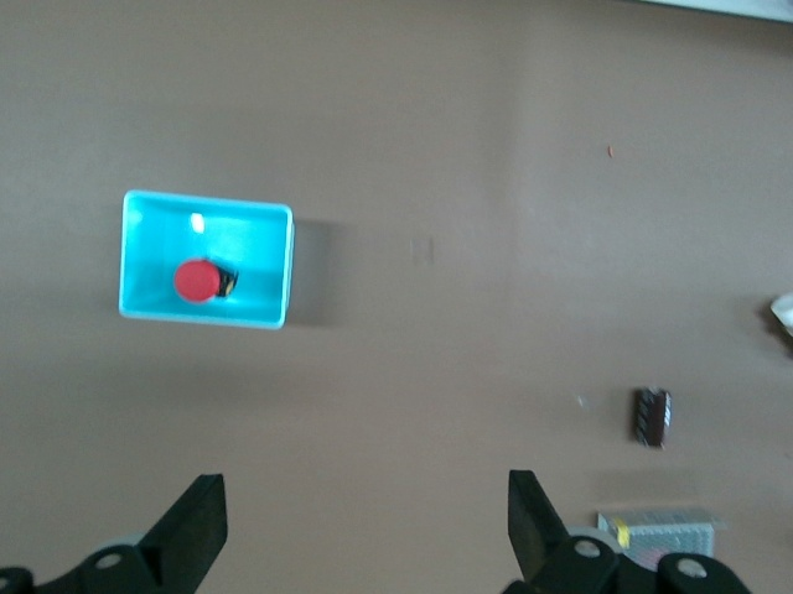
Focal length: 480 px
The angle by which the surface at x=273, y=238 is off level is 2°.
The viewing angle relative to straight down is 7°.
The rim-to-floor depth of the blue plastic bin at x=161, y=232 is 6.7 centimeters.
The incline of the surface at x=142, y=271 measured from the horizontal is 85°.
